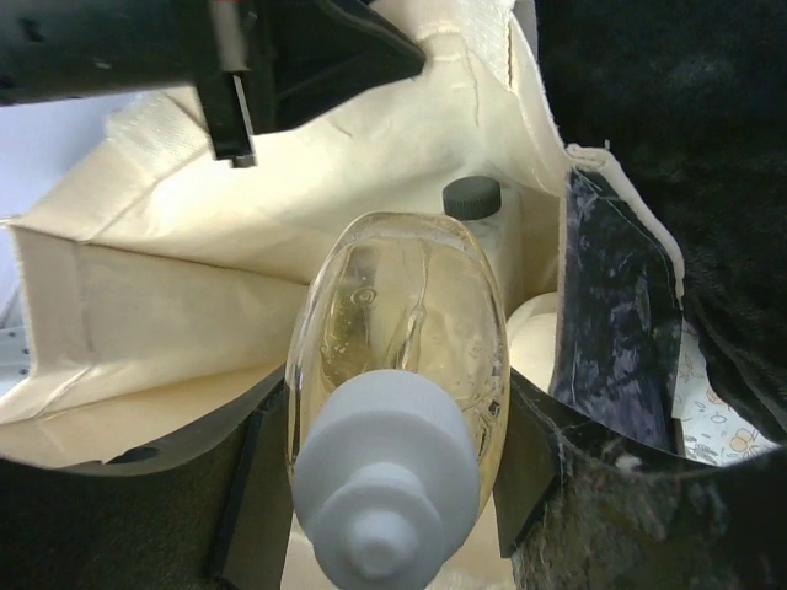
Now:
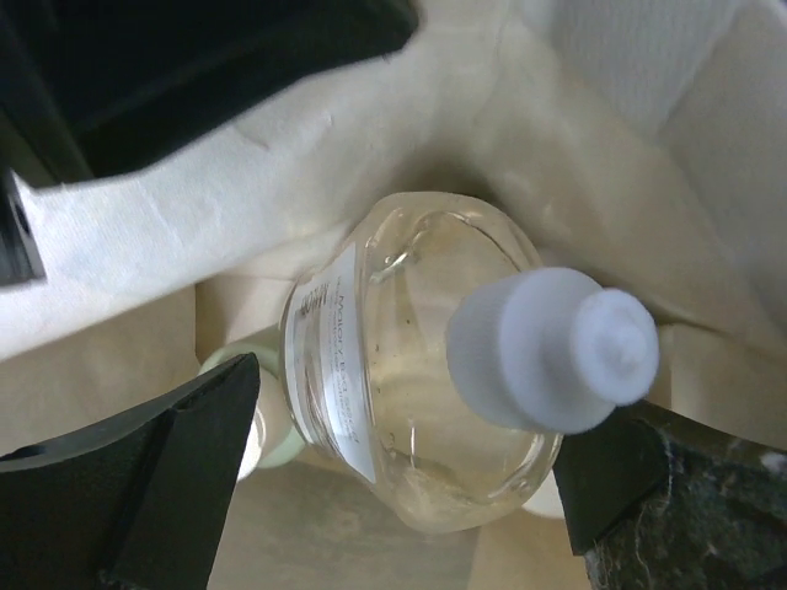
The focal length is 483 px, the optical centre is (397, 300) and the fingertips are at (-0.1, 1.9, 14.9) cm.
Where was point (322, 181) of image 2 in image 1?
[382, 160]
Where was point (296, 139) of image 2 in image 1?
[367, 132]
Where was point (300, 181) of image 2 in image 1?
[368, 159]
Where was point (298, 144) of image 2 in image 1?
[368, 135]
